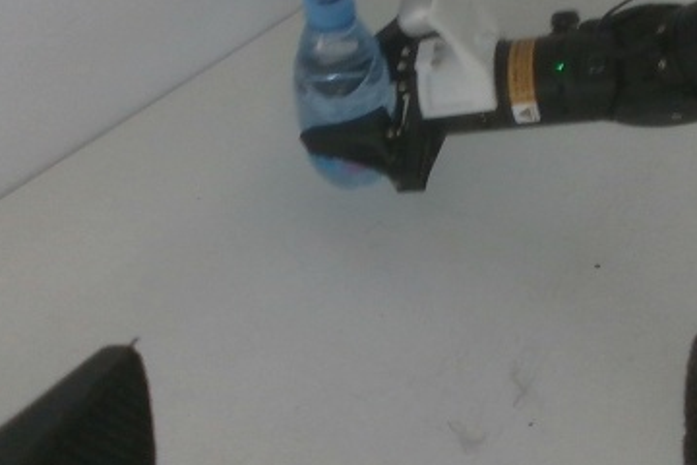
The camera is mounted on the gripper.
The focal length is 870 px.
Fingertips to the bottle: how far in millimetres? Answer in a sentence. -> Measured from the fingertips, the bottle is 427 mm away.
